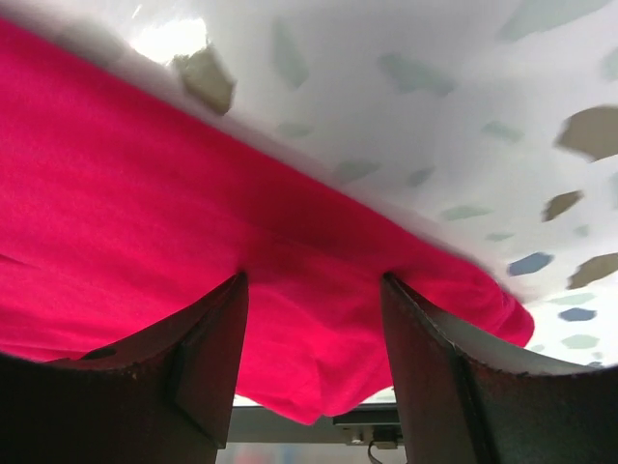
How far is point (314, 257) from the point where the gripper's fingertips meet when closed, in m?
0.019

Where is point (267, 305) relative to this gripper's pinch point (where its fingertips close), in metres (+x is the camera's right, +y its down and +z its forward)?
(-0.019, 0.010, 0.008)

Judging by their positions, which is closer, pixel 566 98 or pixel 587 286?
pixel 566 98

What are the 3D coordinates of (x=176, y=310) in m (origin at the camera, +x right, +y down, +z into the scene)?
(-0.061, 0.032, 0.165)

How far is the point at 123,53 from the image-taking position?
0.279ft

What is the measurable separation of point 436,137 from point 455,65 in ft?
0.063

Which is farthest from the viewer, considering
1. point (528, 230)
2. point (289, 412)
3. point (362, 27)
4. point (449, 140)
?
point (289, 412)

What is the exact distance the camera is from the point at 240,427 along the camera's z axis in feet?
1.189

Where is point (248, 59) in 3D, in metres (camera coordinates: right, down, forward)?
(-0.015, -0.040, 0.085)

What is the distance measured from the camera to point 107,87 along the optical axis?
0.295 feet

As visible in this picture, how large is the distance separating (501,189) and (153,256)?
119 millimetres

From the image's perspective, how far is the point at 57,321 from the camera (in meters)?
0.183

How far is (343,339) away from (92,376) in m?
0.133

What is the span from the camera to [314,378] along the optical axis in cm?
21.0

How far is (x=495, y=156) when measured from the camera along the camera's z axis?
0.101 metres

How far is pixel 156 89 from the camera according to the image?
91 mm

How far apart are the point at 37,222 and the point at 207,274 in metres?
0.059

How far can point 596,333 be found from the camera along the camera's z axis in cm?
17.7

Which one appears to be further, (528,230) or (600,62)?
(528,230)

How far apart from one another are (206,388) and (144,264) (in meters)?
0.068

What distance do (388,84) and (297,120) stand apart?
2.4 centimetres

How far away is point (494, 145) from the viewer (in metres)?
0.098

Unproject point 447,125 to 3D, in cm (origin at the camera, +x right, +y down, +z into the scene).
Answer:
(3.3, -2.8, 9.4)

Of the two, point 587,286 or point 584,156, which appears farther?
point 587,286

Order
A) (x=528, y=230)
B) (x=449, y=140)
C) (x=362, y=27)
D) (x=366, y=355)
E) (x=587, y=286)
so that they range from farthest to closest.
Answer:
(x=366, y=355) > (x=587, y=286) > (x=528, y=230) > (x=449, y=140) > (x=362, y=27)

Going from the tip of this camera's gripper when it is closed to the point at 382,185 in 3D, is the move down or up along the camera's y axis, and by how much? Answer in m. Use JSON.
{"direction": "up", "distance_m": 0.033}

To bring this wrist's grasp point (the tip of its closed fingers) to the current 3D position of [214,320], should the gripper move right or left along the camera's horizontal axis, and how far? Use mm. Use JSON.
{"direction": "left", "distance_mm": 25}
